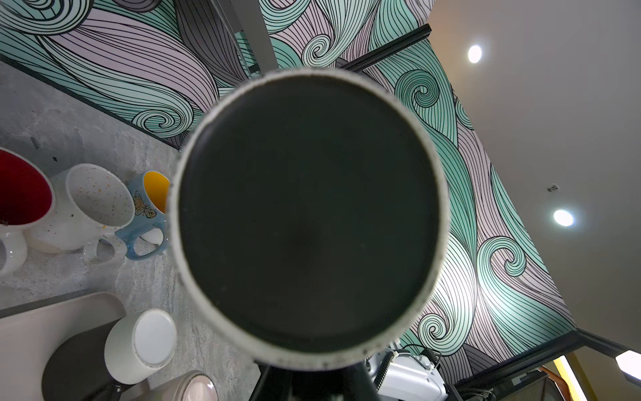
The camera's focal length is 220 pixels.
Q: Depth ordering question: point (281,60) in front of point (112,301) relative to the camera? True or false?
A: false
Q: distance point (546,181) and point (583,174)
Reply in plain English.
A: They're about 0.181 m apart.
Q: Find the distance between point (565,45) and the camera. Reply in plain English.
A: Its depth is about 1.289 m.
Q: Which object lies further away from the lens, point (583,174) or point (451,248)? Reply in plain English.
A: Point (583,174) is deeper.
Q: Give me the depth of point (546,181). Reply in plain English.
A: Around 1.665 m.
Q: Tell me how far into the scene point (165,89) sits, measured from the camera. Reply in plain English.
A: I'd say 0.569 m.
